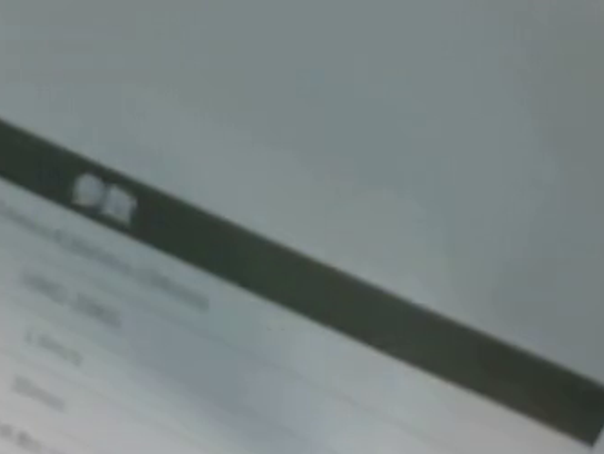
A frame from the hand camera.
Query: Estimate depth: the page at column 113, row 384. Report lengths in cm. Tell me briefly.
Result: The estimated depth of the page at column 113, row 384 from the camera is 15.7 cm.
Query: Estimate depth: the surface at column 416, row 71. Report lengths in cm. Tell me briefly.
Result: The estimated depth of the surface at column 416, row 71 from the camera is 13.6 cm.
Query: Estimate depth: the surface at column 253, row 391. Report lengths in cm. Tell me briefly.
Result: The estimated depth of the surface at column 253, row 391 from the camera is 15.0 cm.
